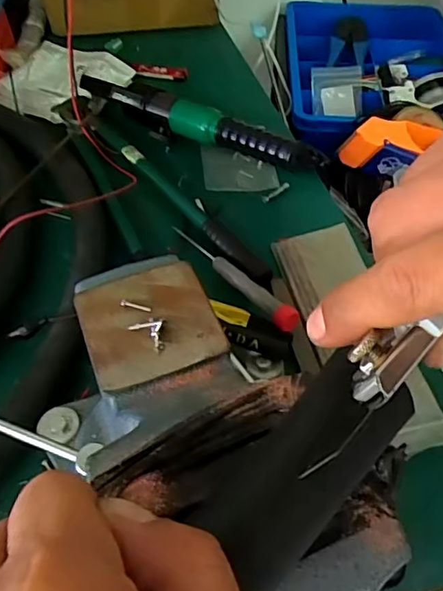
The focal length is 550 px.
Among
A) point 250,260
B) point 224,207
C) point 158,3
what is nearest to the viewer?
point 250,260

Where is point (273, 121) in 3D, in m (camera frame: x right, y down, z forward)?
(0.069, -0.231, 0.720)

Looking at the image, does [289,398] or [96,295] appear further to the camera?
[96,295]

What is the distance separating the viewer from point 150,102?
24.37 inches

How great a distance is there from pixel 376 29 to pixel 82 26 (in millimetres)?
566

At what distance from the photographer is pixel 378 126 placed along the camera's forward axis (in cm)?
68.1

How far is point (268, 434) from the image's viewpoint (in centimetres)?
20.8

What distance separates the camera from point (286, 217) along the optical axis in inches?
22.11

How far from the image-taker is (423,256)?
14.5 centimetres

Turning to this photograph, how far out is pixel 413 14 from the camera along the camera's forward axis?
1014 mm

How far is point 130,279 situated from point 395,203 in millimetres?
210

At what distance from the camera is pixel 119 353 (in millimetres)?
312

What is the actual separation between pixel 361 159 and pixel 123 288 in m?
0.469

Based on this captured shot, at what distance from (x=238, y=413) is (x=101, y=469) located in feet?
0.179

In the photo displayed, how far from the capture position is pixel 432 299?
0.145 meters

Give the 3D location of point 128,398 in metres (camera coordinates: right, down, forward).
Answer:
(-0.050, 0.055, 0.299)

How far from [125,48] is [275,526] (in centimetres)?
76.7

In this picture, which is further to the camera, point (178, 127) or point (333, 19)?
point (333, 19)

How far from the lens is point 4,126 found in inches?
24.26

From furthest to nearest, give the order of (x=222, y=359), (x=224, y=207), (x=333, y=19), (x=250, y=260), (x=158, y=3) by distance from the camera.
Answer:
1. (x=333, y=19)
2. (x=158, y=3)
3. (x=224, y=207)
4. (x=250, y=260)
5. (x=222, y=359)

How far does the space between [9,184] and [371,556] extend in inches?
19.48

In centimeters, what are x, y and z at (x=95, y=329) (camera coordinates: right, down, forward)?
(-7.3, 2.0, 32.3)

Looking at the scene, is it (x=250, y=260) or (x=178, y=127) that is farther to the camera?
(x=178, y=127)
